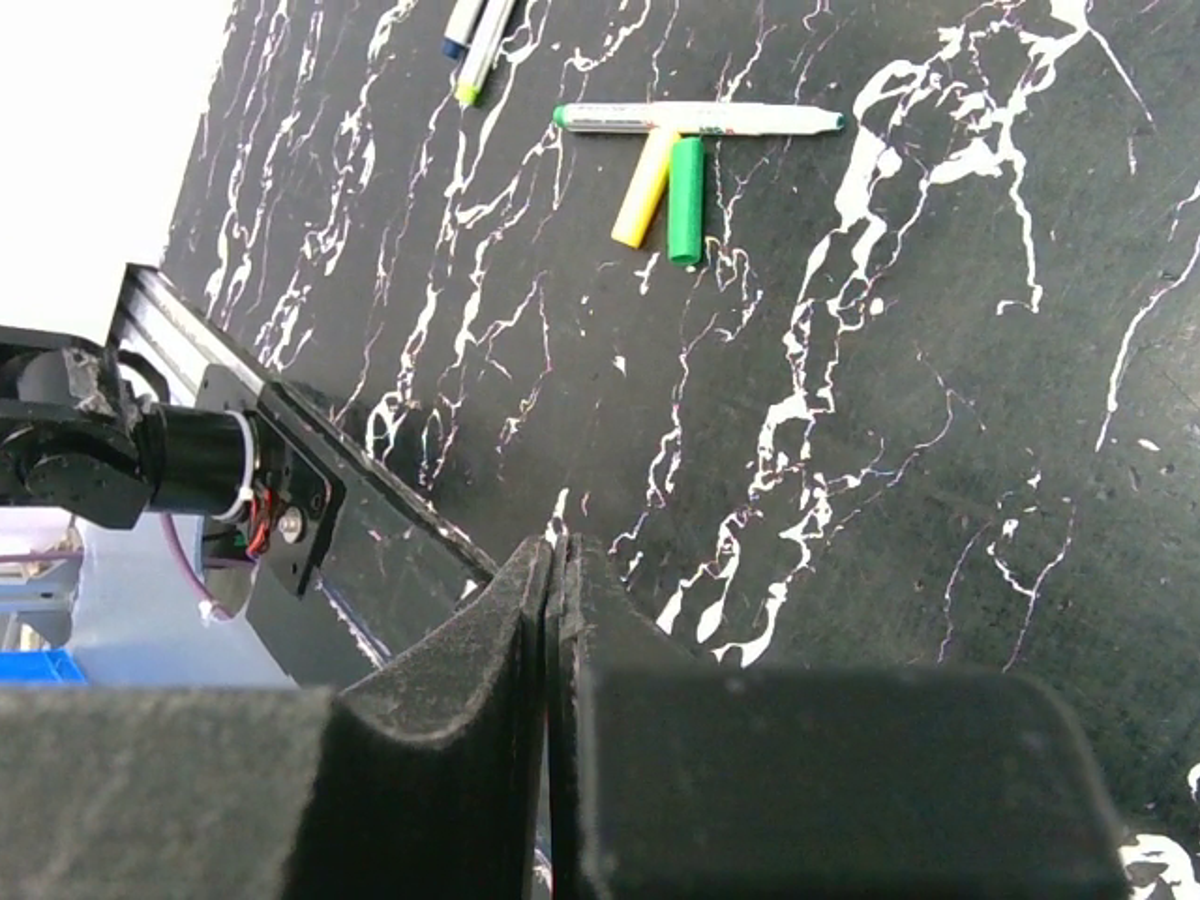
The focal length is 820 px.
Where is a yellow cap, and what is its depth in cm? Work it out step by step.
Position in the image: (649, 177)
Endpoints: (624, 244), (667, 132)
Apparent size = √((667 - 624)² + (244 - 132)²) = 120 px
Actual size ≈ 4.1 cm
Distance = focal length × actual size / apparent size = 820 × 4.1 / 120 = 28.0 cm
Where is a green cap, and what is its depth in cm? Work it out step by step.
Position in the image: (683, 225)
Endpoints: (686, 137), (686, 265)
Apparent size = 265 - 137 = 128 px
Actual size ≈ 4.4 cm
Distance = focal length × actual size / apparent size = 820 × 4.4 / 128 = 28.2 cm
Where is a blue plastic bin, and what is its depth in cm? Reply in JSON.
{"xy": [21, 664], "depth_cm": 66.0}
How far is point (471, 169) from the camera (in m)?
0.377
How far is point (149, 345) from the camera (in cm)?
64.4
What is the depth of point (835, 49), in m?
0.255
